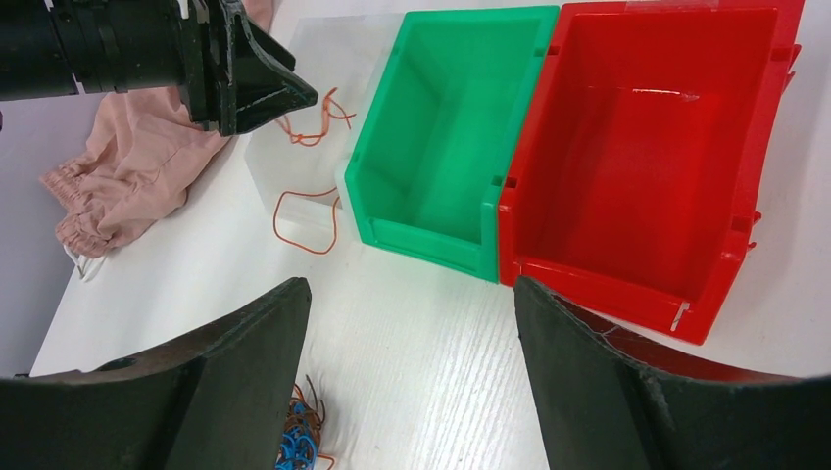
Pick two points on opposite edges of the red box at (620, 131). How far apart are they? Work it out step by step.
Real size ≈ 12.0 cm
Edge pixels: (532, 104), (760, 175)
Size in the image = √((760 - 532)² + (175 - 104)²) = 239 px
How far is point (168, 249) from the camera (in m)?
0.522
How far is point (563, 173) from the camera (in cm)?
31.6
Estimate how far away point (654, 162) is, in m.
0.290
